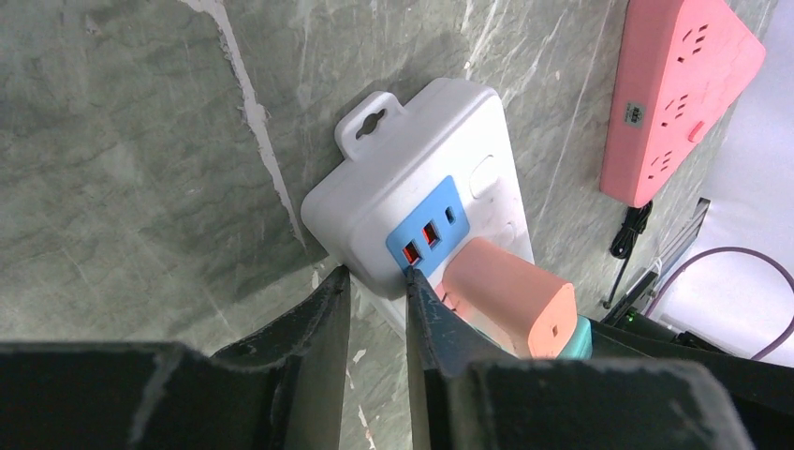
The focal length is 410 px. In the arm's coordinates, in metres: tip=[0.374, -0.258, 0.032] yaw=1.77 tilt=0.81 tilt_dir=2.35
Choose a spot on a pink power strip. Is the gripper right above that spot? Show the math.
Pink power strip: at (693, 53)
Going straight down, the gripper lands at: (379, 274)
Gap right in the image ≈ 0.225 m
Gap up in the image ≈ 0.068 m
Image right, in the arm's axes = (cos(yaw), sin(yaw)) = (cos(1.77), sin(1.77)) = (-0.198, 0.980)
Image up, in the arm's axes = (-sin(yaw), cos(yaw)) = (-0.980, -0.198)
Move = gap right × image right + gap up × image up = 0.225 × (-0.198, 0.980) + 0.068 × (-0.980, -0.198) = (-0.111, 0.207) m
New position = tip + move = (0.374, -0.258) + (-0.111, 0.207) = (0.263, -0.051) m
Length of the move = √((-0.111)² + 0.207²) = 0.235 m
Lined up (within 0.02 m)? 0.235 ≥ 0.02, so no
